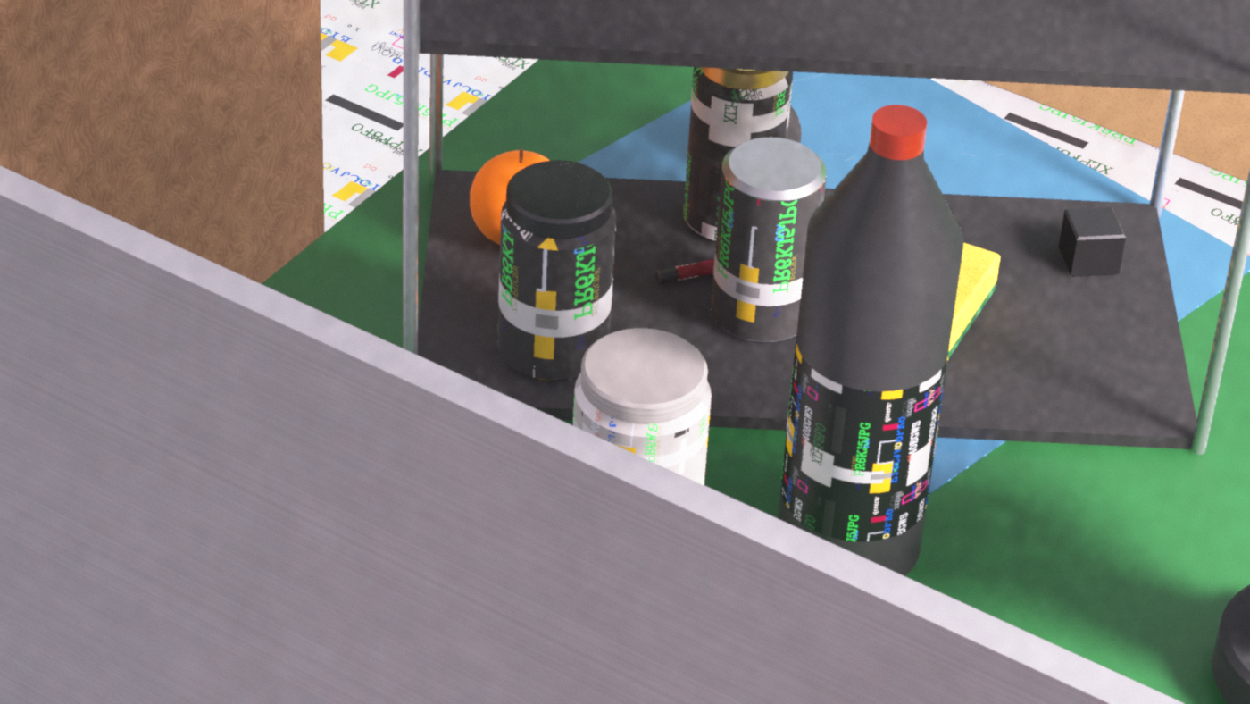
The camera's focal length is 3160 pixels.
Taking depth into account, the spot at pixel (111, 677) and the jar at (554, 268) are 1.2 feet apart.
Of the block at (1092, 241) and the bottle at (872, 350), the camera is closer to the bottle.
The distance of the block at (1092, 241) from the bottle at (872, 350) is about 1.2 feet.
